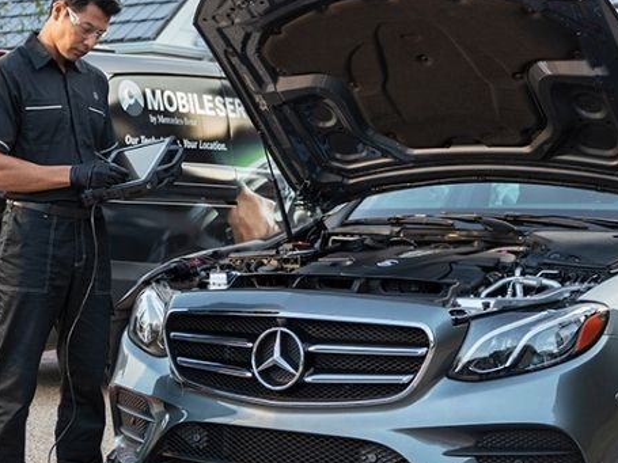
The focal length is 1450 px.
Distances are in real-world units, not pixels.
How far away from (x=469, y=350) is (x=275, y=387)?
70 cm

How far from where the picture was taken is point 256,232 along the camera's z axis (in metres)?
8.47

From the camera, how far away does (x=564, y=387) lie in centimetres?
465

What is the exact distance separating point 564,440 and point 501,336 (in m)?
0.39

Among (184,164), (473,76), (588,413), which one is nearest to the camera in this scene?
(588,413)

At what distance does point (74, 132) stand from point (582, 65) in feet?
6.22

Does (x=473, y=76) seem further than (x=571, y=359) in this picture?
Yes

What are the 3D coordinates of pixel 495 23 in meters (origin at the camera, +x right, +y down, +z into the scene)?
(0.71, -0.79, 5.47)

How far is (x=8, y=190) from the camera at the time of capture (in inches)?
203

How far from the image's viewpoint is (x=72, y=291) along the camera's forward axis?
5.28 meters

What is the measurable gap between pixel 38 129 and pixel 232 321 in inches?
38.4

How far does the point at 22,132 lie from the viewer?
5.20 m

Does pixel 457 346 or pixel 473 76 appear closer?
pixel 457 346

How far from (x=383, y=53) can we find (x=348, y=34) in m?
0.18

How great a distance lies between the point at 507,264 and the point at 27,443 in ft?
9.83

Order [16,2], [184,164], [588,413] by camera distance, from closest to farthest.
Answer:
1. [588,413]
2. [184,164]
3. [16,2]

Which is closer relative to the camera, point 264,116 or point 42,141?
point 42,141

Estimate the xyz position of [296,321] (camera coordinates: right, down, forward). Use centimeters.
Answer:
(-4, 31, 500)

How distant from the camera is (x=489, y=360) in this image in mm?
4722

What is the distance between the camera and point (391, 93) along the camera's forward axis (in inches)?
243

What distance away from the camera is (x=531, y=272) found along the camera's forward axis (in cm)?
529

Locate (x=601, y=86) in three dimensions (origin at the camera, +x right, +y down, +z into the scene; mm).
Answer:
(1098, -546, 5416)

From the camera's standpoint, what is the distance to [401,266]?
213 inches
